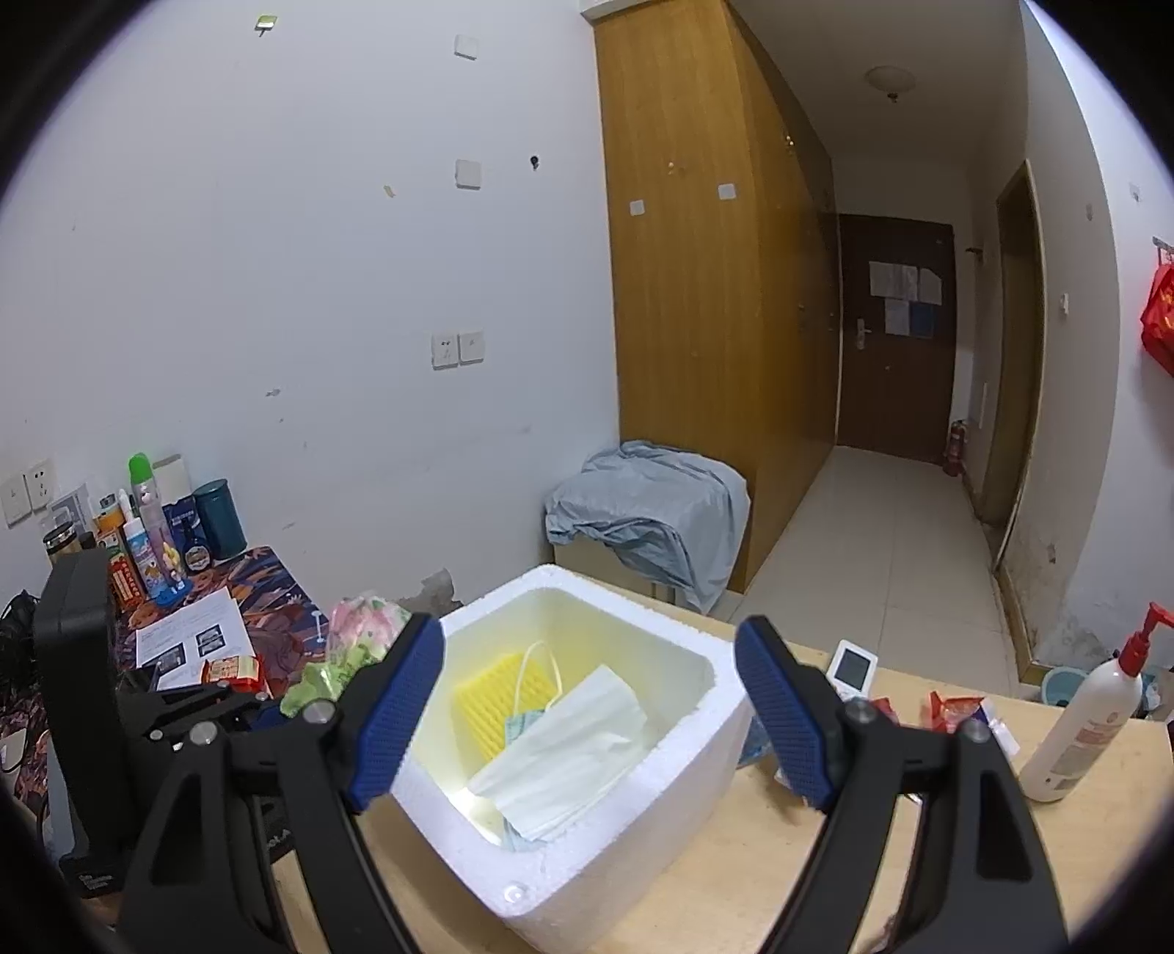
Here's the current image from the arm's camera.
Input: Is the gripper opening of 40 centimetres wide enough to fit around the grey cloth located at (x=670, y=511)?
Output: No.
Input: Express, in the camera's frame, the shift needed to bring the white face mask located at (x=588, y=740) to the location of the grey cloth located at (x=670, y=511): left/right, up/down, forward/back. I need it in cm.
Output: right: 24.4, up: 10.7, forward: 108.2
